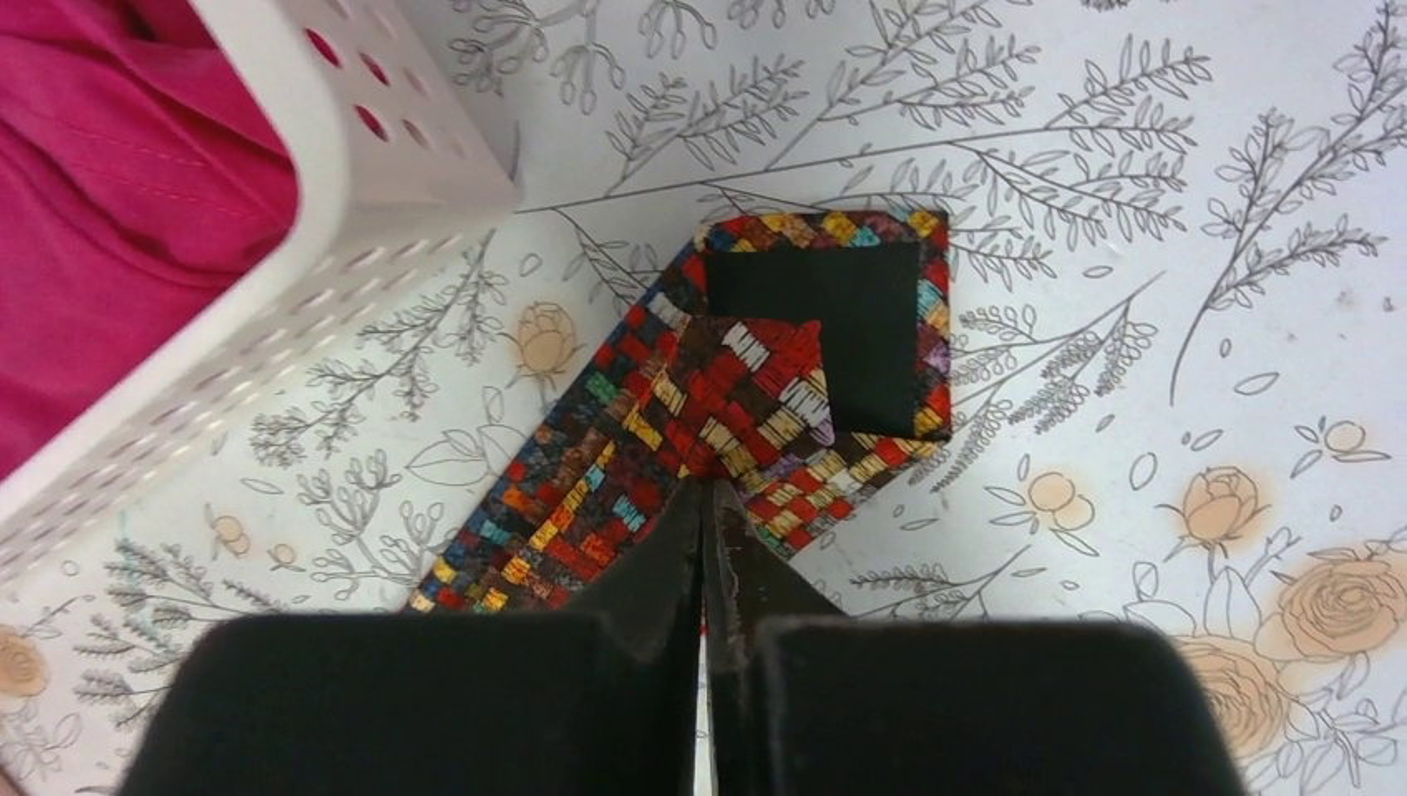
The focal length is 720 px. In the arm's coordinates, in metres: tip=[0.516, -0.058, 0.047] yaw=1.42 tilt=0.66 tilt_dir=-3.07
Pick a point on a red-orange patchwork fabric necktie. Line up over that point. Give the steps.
Red-orange patchwork fabric necktie: pixel (764, 377)
Where the gripper would land: (735, 439)
Offset right in the image ≈ 0.011 m
Offset up in the image ≈ 0.024 m
Image right, in the arm's axes = (cos(yaw), sin(yaw)) = (cos(1.42), sin(1.42)) = (0.150, 0.989)
Image up, in the arm's axes = (-sin(yaw), cos(yaw)) = (-0.989, 0.150)
Move = offset right * image right + offset up * image up = 0.011 * (0.150, 0.989) + 0.024 * (-0.989, 0.150) = (-0.022, 0.014) m
Target = tip + move = (0.516, -0.058) + (-0.022, 0.014) = (0.494, -0.044) m
Length of the move = sqrt((-0.022)^2 + 0.014^2) = 0.026 m
Lined up before moving (within 0.02 m)? 0.026 >= 0.02, so no
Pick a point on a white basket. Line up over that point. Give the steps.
White basket: pixel (402, 186)
Where the gripper would land: (735, 439)
Offset right in the image ≈ -0.050 m
Offset up in the image ≈ 0.061 m
Image right, in the arm's axes = (cos(yaw), sin(yaw)) = (cos(1.42), sin(1.42)) = (0.150, 0.989)
Image up, in the arm's axes = (-sin(yaw), cos(yaw)) = (-0.989, 0.150)
Move = offset right * image right + offset up * image up = -0.050 * (0.150, 0.989) + 0.061 * (-0.989, 0.150) = (-0.068, -0.040) m
Target = tip + move = (0.516, -0.058) + (-0.068, -0.040) = (0.448, -0.098) m
Length of the move = sqrt((-0.068)^2 + (-0.040)^2) = 0.079 m
Lined up before moving (within 0.02 m)? 0.079 >= 0.02, so no
